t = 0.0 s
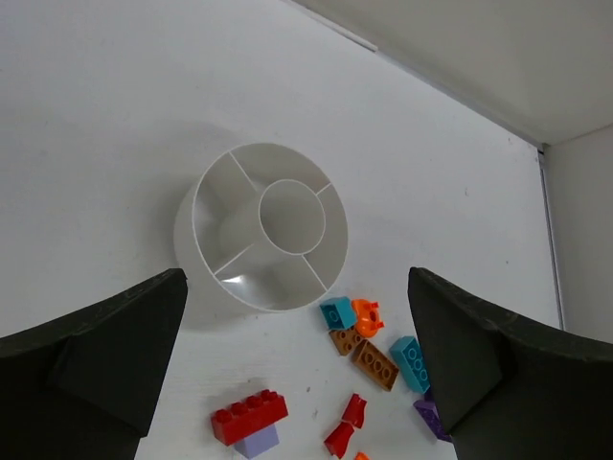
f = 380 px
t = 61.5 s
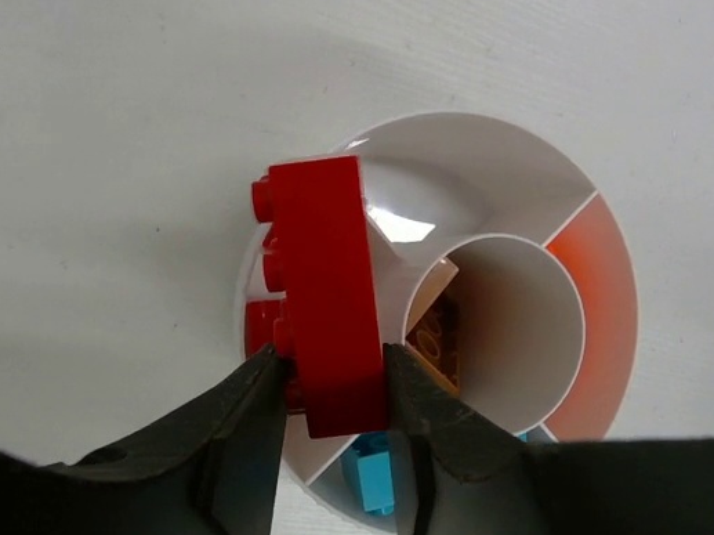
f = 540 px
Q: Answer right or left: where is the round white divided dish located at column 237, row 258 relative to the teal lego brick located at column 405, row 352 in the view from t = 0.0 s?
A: Left.
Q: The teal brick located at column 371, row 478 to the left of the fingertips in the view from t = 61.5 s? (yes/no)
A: No.
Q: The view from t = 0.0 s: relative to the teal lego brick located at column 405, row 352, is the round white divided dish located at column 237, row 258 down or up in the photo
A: Up.
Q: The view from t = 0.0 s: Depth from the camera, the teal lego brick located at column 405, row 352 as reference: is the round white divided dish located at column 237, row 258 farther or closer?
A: Closer.
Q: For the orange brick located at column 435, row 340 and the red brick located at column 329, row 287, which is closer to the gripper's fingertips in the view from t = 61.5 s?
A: The red brick.
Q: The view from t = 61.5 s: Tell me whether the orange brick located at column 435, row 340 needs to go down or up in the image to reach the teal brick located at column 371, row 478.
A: Down.
